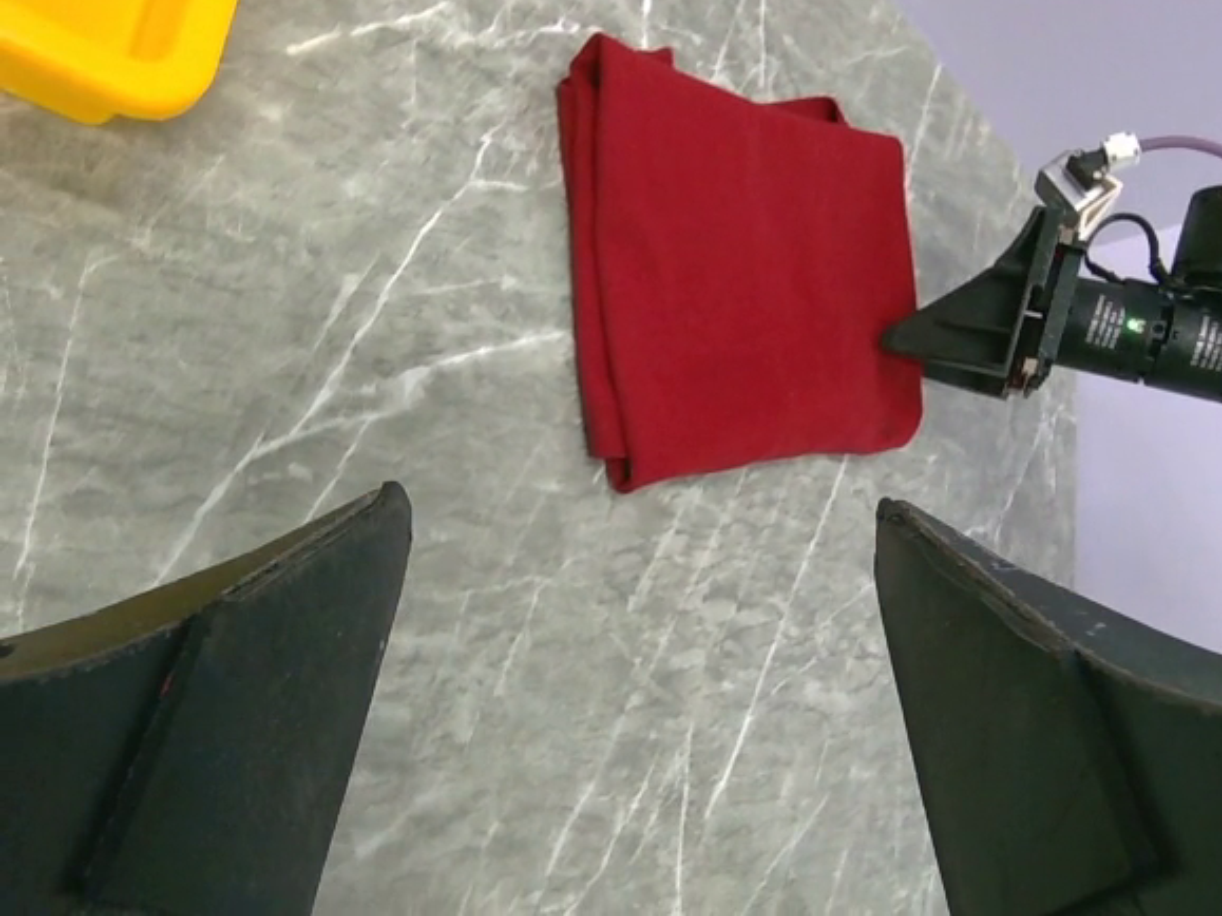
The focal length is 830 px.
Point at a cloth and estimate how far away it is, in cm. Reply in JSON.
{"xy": [743, 266], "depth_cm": 45.2}
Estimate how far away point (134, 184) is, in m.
0.26
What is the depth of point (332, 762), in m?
0.12
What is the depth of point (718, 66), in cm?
48.6
